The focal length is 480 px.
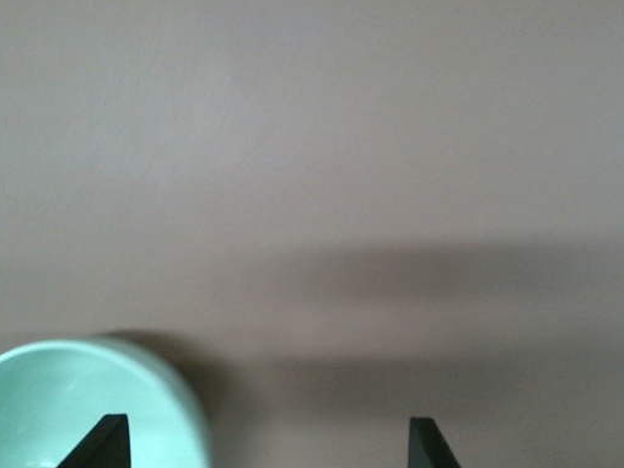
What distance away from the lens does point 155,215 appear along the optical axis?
267mm

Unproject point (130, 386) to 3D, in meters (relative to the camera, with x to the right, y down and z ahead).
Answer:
(-0.105, 0.088, 0.268)

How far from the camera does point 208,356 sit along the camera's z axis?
274 mm

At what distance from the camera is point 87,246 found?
27.0 cm

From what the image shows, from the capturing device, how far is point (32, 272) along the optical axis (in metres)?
0.273

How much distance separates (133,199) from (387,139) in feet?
0.474

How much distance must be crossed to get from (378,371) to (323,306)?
0.049m

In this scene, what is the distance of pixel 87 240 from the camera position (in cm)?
27.0

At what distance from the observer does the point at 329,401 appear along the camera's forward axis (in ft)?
0.895

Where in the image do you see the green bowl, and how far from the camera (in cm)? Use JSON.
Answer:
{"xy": [57, 432], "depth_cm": 26.5}

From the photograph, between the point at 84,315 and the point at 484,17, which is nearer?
the point at 484,17

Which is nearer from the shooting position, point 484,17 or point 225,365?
point 484,17

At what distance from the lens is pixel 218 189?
0.264 metres

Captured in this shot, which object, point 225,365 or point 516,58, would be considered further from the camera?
point 225,365

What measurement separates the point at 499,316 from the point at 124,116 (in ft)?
0.771

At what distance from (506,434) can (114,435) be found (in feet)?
0.738

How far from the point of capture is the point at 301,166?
261 millimetres

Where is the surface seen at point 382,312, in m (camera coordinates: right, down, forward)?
(0.040, 0.044, 0.266)
